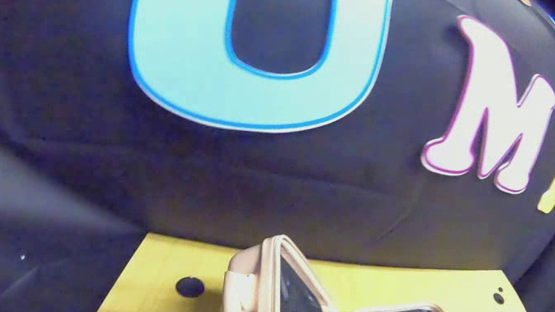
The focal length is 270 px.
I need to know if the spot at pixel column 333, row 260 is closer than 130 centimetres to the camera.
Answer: yes
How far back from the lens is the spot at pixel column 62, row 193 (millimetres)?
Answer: 376 millimetres, roughly.
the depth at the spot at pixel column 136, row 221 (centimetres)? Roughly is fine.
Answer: Somewhere near 48 centimetres.
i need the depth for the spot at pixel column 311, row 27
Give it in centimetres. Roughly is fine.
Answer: Around 27 centimetres.
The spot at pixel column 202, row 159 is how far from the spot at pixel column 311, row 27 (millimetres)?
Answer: About 240 millimetres apart.
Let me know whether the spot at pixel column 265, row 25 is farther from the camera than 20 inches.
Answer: no
